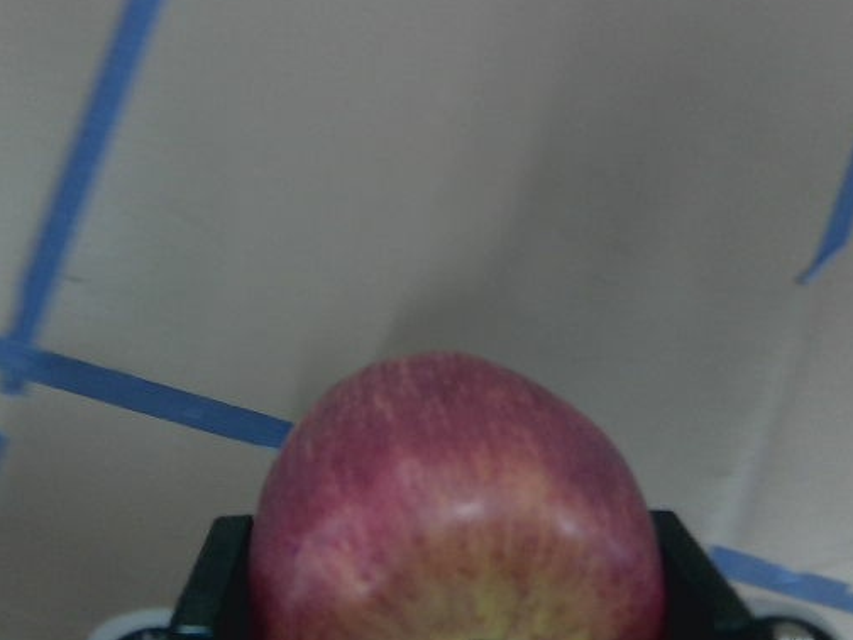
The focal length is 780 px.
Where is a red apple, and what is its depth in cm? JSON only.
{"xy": [449, 520], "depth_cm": 12.5}
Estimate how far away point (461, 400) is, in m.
0.14
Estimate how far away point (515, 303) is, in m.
0.26
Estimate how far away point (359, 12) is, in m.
0.24
